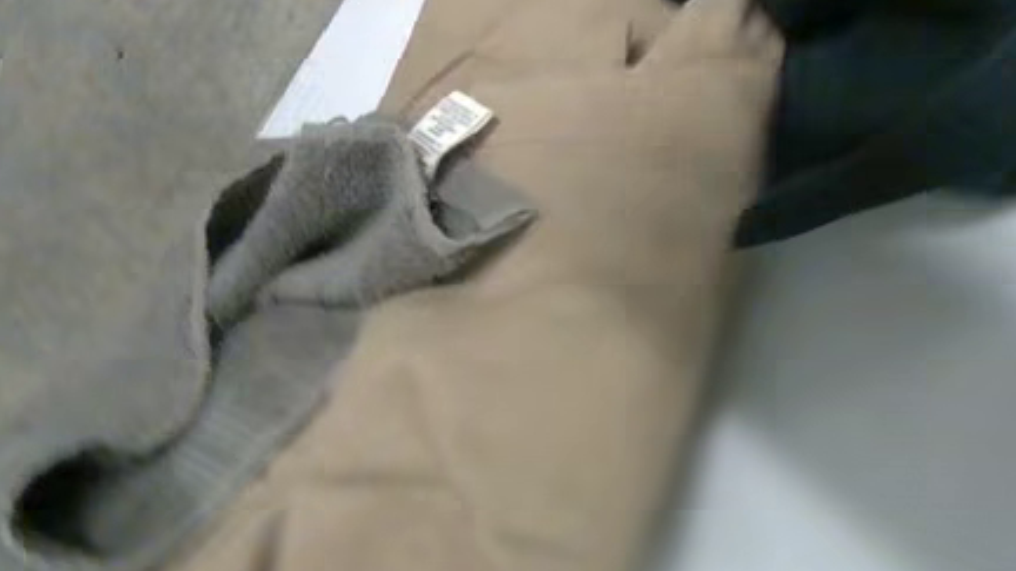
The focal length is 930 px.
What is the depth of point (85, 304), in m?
0.61
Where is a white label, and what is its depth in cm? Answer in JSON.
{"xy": [455, 118], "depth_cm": 37.0}
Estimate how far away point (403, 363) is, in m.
0.30
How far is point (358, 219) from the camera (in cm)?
37.9
